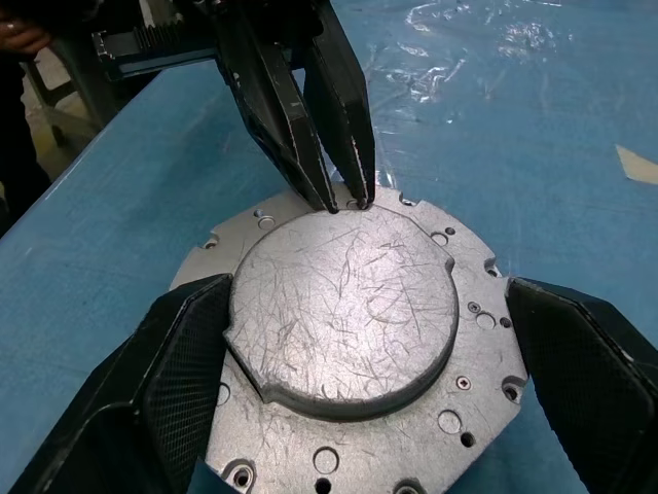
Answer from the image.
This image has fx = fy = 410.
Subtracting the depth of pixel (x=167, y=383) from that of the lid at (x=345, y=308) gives 1.0 inches.
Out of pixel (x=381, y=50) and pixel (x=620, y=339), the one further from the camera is pixel (x=381, y=50).
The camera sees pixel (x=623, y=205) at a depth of 7.4 inches.
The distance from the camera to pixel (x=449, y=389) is 3.3 inches.
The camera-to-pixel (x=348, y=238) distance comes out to 4.0 inches.
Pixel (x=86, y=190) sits 7.4 inches from the camera.
